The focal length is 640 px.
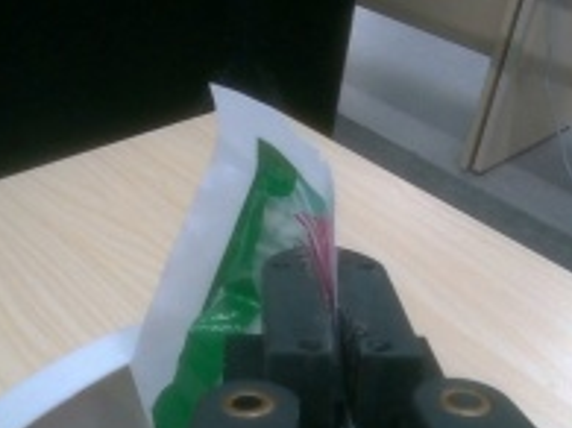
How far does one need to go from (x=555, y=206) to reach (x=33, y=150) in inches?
58.86

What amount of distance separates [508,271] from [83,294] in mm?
308

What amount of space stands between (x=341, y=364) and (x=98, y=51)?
106.0cm

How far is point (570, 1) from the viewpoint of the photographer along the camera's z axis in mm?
1625

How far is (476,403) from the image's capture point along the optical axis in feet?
0.231

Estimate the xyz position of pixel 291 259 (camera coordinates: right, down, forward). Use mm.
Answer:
(1, 8, 116)

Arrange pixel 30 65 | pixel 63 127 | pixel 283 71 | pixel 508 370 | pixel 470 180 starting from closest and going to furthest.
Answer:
pixel 508 370
pixel 30 65
pixel 63 127
pixel 283 71
pixel 470 180

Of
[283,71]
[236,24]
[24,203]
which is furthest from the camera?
[283,71]

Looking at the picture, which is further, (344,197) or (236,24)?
(236,24)

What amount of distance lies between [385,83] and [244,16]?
1.299 meters

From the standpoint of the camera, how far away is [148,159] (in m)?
0.559

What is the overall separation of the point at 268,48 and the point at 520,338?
108.8 centimetres

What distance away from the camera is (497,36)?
1763mm

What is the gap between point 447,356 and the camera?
402mm

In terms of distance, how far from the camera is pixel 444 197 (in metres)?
1.904

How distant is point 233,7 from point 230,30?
0.044 m

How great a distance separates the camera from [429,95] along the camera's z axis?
2.456 meters

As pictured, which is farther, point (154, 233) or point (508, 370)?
point (154, 233)

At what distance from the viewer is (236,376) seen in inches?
3.35

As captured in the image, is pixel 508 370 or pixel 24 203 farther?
pixel 24 203

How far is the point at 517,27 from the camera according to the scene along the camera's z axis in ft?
5.610

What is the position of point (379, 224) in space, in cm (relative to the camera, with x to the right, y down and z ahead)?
(7.4, 0.9, 51.5)

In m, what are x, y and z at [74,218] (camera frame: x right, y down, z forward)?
(-0.161, 0.004, 0.480)
